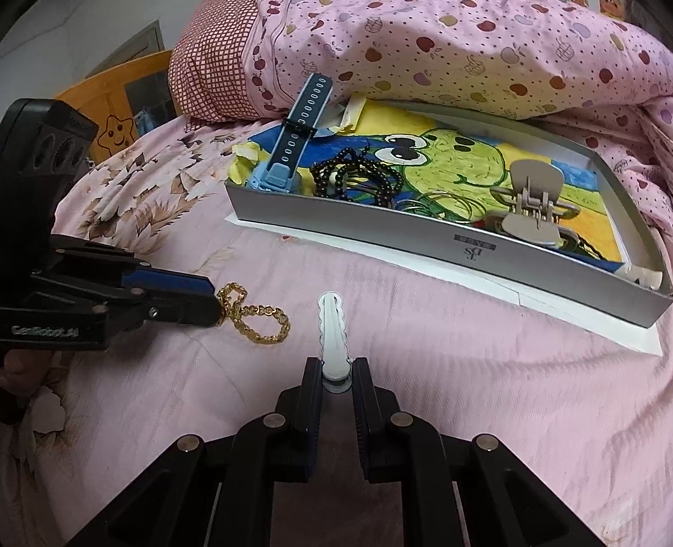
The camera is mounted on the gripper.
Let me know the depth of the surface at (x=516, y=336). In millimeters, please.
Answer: 121mm
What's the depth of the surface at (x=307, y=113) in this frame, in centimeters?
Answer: 17.3cm
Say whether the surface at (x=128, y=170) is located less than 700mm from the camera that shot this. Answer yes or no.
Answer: yes
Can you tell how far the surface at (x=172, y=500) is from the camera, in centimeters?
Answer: 4.0cm
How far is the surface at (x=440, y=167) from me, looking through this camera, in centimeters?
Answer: 24.4cm
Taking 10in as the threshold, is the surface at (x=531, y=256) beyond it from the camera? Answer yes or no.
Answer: no
